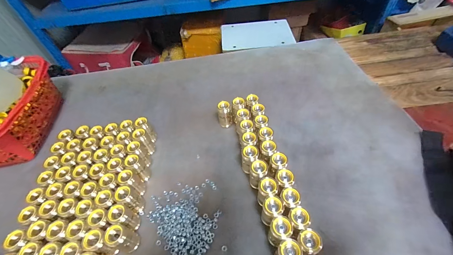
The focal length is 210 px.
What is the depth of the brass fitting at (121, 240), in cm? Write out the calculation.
Edge pixels: (105, 232), (139, 244)
Actual span: about 5.8 cm
Apparent span = sqrt((139 - 105)^2 + (244 - 232)^2) = 36 px
Depth = focal length * actual span / apparent span = 210 * 5.8 / 36 = 33.8 cm
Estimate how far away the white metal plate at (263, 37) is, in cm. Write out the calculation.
Edge pixels: (221, 39), (292, 32)
Actual span: about 35.4 cm
Apparent span = sqrt((292 - 221)^2 + (39 - 32)^2) = 71 px
Depth = focal length * actual span / apparent span = 210 * 35.4 / 71 = 104.7 cm
